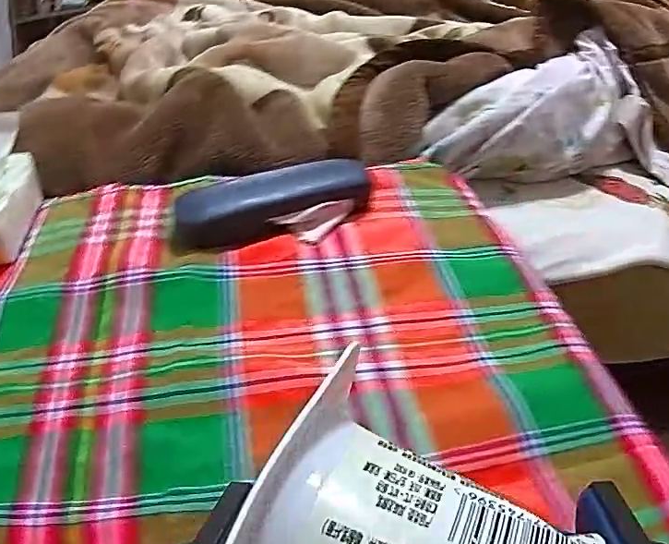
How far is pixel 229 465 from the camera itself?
24.0cm

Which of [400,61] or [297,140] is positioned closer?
[297,140]

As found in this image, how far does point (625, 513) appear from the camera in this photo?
0.287 feet

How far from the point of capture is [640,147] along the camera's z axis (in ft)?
2.62

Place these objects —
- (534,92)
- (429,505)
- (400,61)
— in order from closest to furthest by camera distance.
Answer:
1. (429,505)
2. (534,92)
3. (400,61)

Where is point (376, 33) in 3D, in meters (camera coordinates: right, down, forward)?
(0.064, -0.449, 1.003)

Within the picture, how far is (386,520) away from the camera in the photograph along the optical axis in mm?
82

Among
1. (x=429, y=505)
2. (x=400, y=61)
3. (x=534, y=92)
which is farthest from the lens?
(x=400, y=61)

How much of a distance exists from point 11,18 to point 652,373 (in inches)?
97.44

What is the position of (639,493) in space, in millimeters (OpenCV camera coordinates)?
(140, 101, 221)

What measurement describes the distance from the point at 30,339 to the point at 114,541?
150 mm

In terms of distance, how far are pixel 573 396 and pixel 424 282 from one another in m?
0.12

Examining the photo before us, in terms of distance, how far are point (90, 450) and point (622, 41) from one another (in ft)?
3.13

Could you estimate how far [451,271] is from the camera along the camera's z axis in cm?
36.3

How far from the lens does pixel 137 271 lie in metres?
0.35

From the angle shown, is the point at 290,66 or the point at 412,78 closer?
the point at 412,78

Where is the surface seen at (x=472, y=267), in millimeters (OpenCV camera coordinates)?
(91, -4, 368)

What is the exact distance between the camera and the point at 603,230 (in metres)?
0.64

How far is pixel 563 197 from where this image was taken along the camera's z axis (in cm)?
69.7

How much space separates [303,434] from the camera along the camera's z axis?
90 millimetres

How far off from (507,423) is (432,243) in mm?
161

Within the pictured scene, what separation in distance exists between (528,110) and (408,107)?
166mm

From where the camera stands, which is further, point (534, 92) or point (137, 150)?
point (534, 92)
